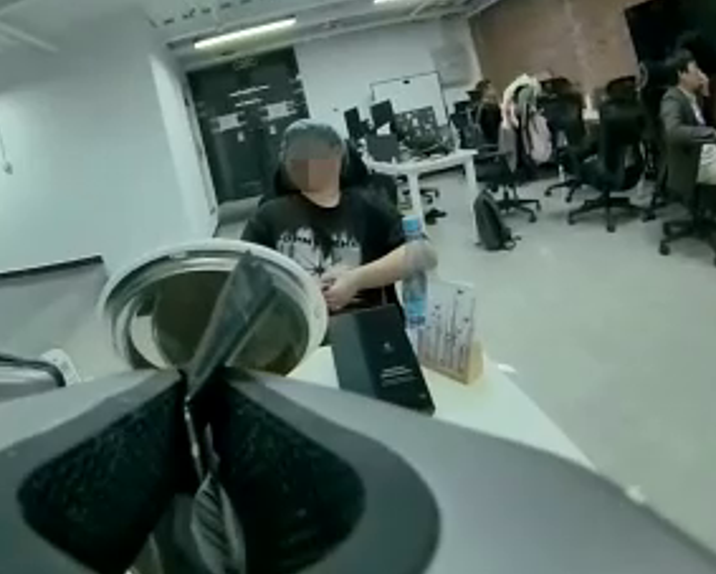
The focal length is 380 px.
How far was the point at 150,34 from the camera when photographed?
2.983 m

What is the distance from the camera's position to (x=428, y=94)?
4768mm

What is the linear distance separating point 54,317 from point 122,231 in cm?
117.6

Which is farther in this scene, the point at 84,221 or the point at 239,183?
the point at 239,183

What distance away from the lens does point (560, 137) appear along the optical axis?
3670 mm

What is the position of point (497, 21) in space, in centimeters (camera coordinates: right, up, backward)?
(222.0, 347.7, -475.2)

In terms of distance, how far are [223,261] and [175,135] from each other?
4.079m

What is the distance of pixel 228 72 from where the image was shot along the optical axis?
161.75 inches

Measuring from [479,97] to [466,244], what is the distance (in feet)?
7.832

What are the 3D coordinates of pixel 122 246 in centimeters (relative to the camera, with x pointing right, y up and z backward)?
(-240.5, 33.7, -346.1)

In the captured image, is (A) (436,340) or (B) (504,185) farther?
(B) (504,185)

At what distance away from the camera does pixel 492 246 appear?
3162 millimetres

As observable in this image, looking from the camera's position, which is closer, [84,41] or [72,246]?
[84,41]

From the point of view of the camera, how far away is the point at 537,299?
2444mm

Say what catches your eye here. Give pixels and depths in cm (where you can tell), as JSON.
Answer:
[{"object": "kettle", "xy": [153, 309], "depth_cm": 16.2}, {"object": "tea bag", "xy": [234, 317]}]

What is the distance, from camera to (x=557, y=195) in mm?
4151

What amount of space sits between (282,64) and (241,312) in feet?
16.627

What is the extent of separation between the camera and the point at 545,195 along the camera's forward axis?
13.716 feet
